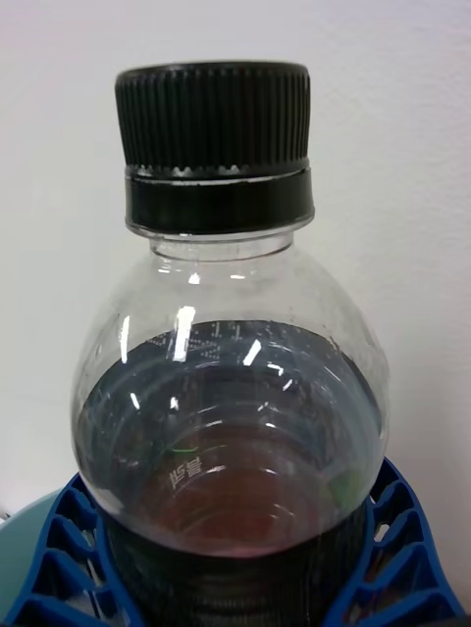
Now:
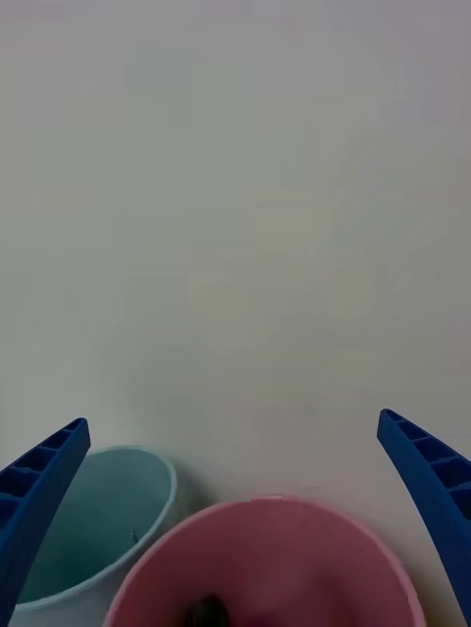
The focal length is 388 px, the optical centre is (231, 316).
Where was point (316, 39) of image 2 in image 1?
out of view
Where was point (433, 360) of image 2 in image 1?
out of view
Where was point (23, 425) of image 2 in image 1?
out of view
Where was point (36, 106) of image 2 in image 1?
out of view
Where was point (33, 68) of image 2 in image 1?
out of view
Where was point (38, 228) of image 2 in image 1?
out of view
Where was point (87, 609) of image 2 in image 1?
out of view
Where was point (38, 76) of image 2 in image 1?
out of view
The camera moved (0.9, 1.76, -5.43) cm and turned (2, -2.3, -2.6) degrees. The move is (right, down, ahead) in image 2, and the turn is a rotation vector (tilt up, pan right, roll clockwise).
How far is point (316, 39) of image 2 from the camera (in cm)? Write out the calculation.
Match in image 1: out of view, so can't triangulate
Depth ~ 18.9 cm
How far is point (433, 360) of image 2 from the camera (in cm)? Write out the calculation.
Match in image 1: out of view, so can't triangulate
Depth ~ 20.1 cm
